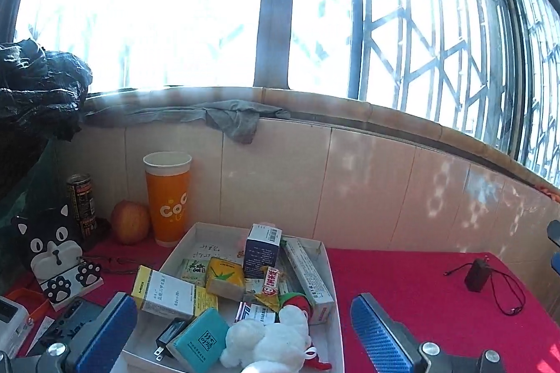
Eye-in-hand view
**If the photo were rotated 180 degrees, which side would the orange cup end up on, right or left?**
right

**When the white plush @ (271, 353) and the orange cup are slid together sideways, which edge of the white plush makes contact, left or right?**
left

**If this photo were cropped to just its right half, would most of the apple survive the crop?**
no

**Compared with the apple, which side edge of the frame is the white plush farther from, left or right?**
left

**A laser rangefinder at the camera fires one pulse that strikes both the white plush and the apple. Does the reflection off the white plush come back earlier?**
yes

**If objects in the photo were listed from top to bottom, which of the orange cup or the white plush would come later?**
the white plush

